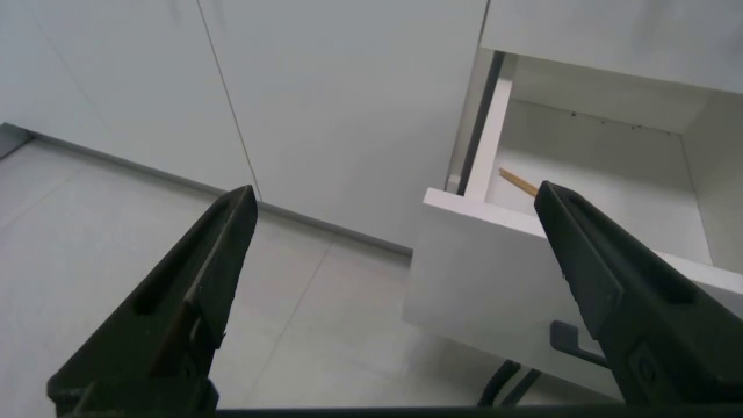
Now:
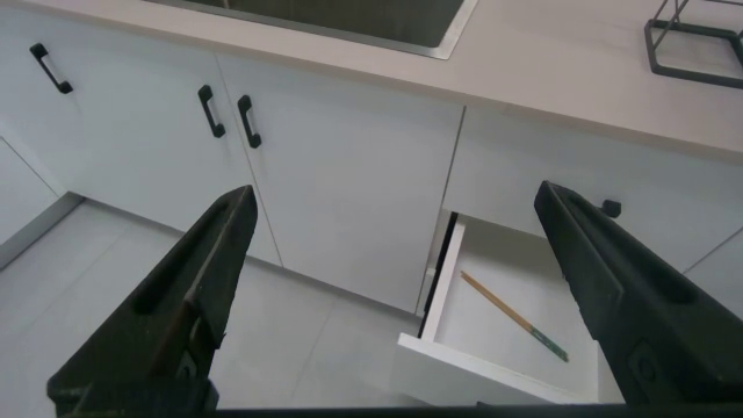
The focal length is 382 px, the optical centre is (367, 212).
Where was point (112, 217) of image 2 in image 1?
[62, 158]
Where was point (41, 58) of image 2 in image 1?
out of view
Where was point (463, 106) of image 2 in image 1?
out of view
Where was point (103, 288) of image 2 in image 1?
[41, 235]
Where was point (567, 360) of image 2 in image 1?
hidden
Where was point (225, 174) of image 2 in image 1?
[176, 48]
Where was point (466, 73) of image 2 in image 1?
out of view
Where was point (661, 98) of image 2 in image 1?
out of view
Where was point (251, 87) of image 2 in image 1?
out of view
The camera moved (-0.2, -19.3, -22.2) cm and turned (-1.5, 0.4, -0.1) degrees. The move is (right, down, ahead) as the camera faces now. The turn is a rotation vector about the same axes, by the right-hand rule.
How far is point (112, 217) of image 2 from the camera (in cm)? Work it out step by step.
In image 1: (62, 158)
Lens distortion: small
With the camera's turn undone = (62, 158) rotated by (1.5, -0.4, 0.1) degrees = (56, 147)
Shift in y = 147 - 217 = -70 px
Pixels from centre = 147 - 212 = -65 px
Depth = (focal length · move down - pixels from centre · move ahead) / shift = (382 · (-19.3) - (-65) · (-22.2)) / (-70) = (-7372.6 - 1443) / (-70) = -8815.6 / (-70) = 125.9 cm
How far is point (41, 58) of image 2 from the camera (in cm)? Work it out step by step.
In image 1: out of view, so can't triangulate
Estimated depth ≈ 73.0 cm
